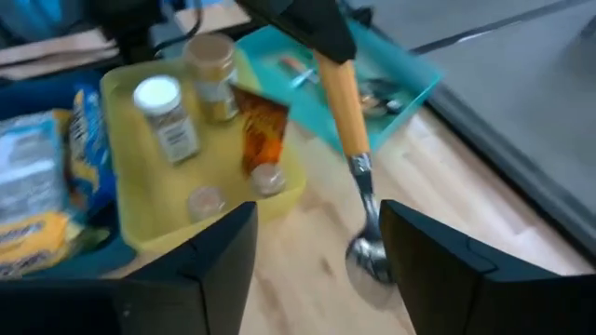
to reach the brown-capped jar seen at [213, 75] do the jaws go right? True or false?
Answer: False.
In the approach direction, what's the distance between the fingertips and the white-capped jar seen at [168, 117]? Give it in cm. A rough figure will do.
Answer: 23 cm along the approach axis.
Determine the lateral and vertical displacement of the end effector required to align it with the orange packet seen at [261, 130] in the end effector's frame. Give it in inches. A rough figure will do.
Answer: In the tool frame, pointing the fingers straight at the orange packet seen at [261, 130] calls for a shift of 2 in left and 1 in down.
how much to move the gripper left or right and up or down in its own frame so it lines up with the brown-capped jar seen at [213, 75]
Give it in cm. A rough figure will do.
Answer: Move the gripper 11 cm left and 3 cm up.
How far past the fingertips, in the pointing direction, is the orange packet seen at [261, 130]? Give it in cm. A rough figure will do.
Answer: The orange packet seen at [261, 130]: 23 cm.
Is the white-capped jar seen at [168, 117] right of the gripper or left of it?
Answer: I'm going with left.
